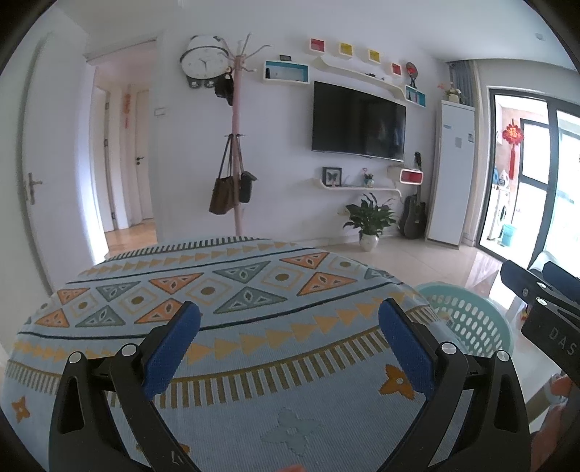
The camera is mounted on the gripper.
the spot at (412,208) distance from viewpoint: 227.3 cm.
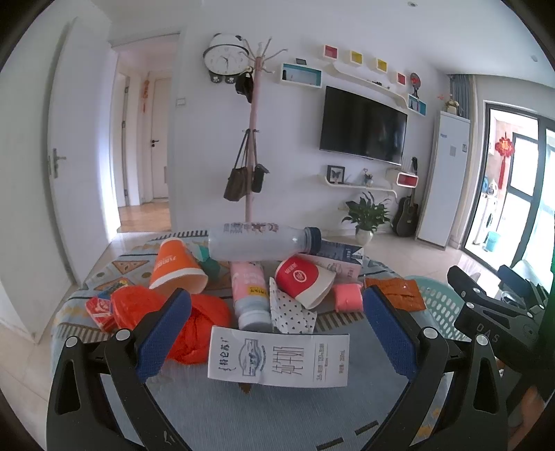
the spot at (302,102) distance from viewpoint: 163.2 cm.
